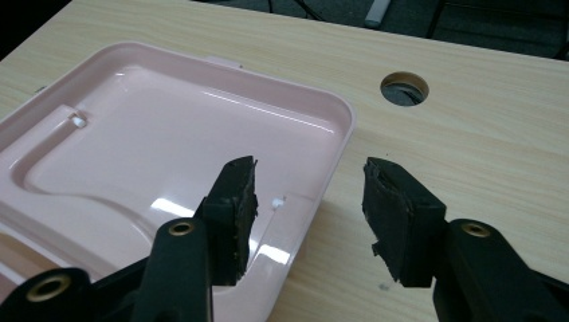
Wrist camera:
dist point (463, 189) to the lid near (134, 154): 26.5 cm
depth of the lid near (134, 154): 20.4 cm
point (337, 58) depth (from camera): 34.5 cm
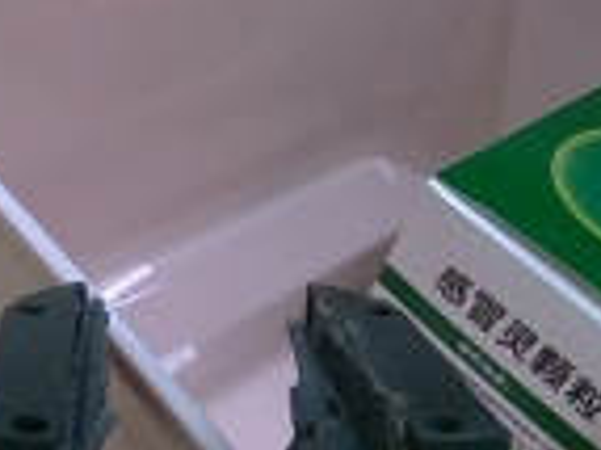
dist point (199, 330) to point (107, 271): 3.2 cm
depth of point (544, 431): 22.0 cm
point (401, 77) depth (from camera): 31.3 cm
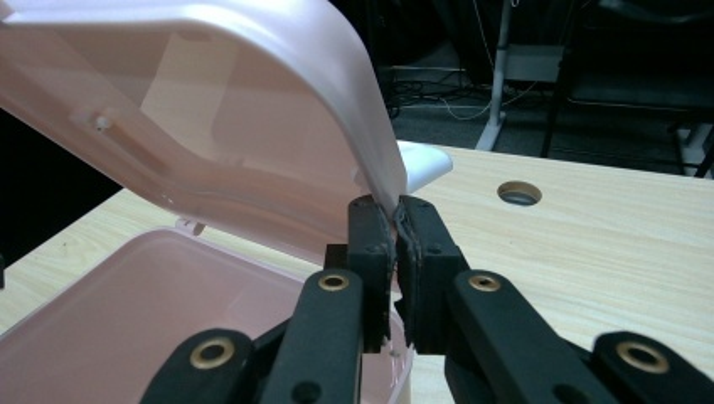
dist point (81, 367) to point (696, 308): 46.7 cm
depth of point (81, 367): 24.3 cm
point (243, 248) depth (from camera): 42.4 cm
